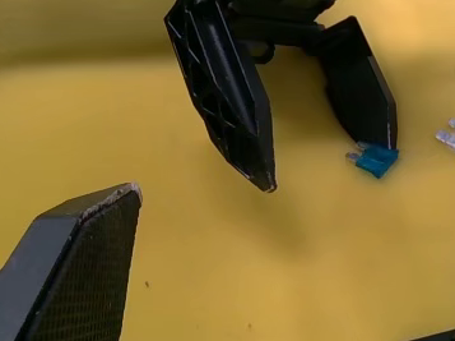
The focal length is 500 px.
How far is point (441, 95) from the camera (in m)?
0.245
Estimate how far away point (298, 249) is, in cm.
19.5
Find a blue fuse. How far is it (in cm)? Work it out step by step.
Location: (376, 159)
Edges: (359, 148), (390, 166)
Apparent size = sqrt((390 - 359)^2 + (166 - 148)^2) = 36 px
True size ≈ 1.5 cm
Depth = focal length * true size / apparent size = 500 * 1.5 / 36 = 20.8 cm
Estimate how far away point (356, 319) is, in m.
0.179
